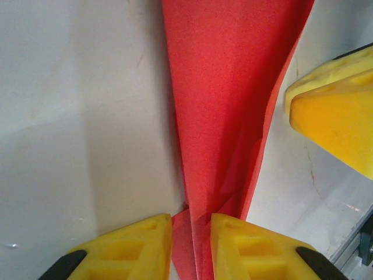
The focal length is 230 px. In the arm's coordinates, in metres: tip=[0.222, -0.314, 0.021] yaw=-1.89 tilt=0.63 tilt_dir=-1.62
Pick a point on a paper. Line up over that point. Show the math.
Paper: at (227, 87)
Where the gripper would land: (187, 222)
Offset right in the picture ~ 0.019 m
Offset up in the picture ~ 0.055 m
Picture right, in the arm's axes = (cos(yaw), sin(yaw)) = (cos(-1.89), sin(-1.89)) = (-0.314, -0.949)
Picture up, in the arm's axes = (-sin(yaw), cos(yaw)) = (0.949, -0.314)
Move = offset right * picture right + offset up * picture up = 0.019 * (-0.314, -0.949) + 0.055 * (0.949, -0.314) = (0.046, -0.035) m
Goal = tip + move = (0.222, -0.314) + (0.046, -0.035) = (0.268, -0.349) m
Distance to move = sqrt(0.046**2 + (-0.035)**2) = 0.058 m
Lined up already (within 0.02 m)? 0.058 >= 0.02, so no
